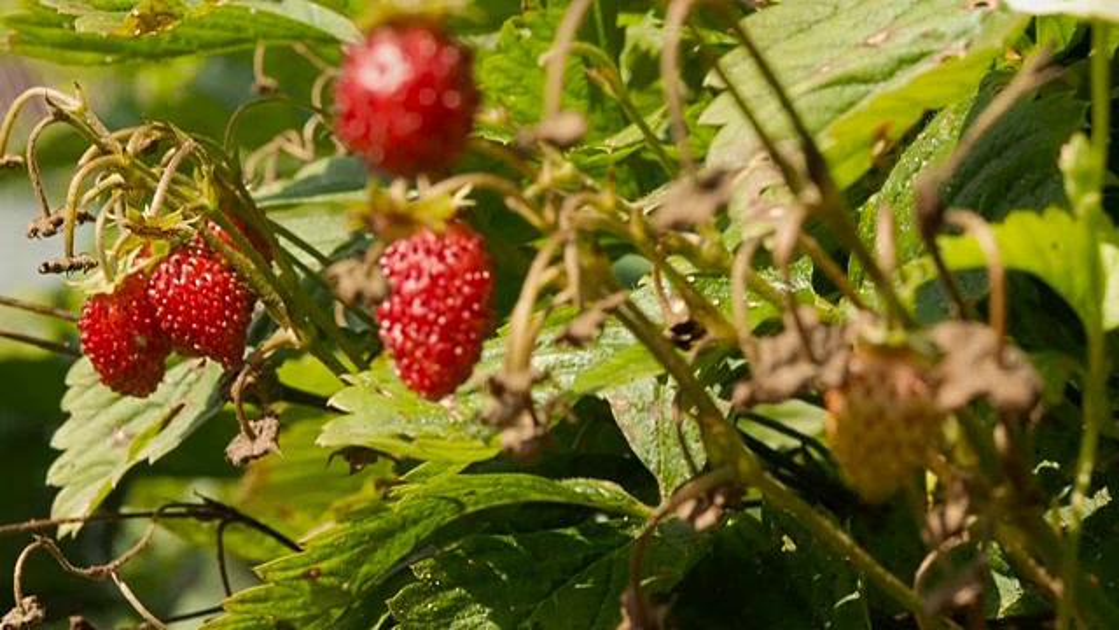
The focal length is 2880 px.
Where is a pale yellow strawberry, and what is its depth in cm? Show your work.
Pixel: (882, 420)
Opposite edges: (873, 503), (890, 349)
Span in pixels = sqrt((890 - 873)^2 + (503 - 349)^2) = 155 px
True span ≈ 1.4 cm
Depth = focal length * true span / span in pixels = 2880 * 1.4 / 155 = 26.0 cm
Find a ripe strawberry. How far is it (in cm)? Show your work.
Pixel: (437, 307)
Opposite edges: (429, 398), (448, 226)
Span in pixels = sqrt((448 - 429)^2 + (398 - 226)^2) = 173 px
True span ≈ 1.6 cm
Depth = focal length * true span / span in pixels = 2880 * 1.6 / 173 = 26.6 cm
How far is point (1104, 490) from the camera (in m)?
0.360
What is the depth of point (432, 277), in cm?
27.2
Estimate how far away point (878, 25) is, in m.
0.331
